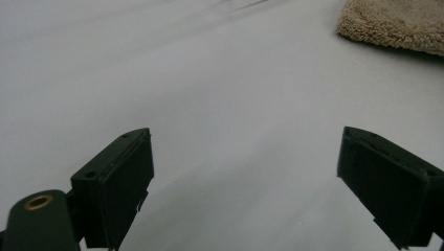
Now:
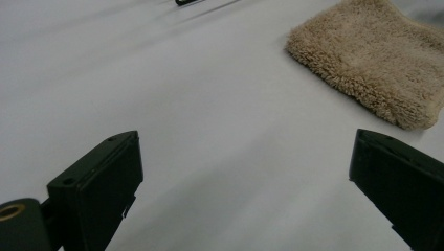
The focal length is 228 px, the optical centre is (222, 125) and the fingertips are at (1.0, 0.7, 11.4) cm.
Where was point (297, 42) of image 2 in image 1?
[352, 23]
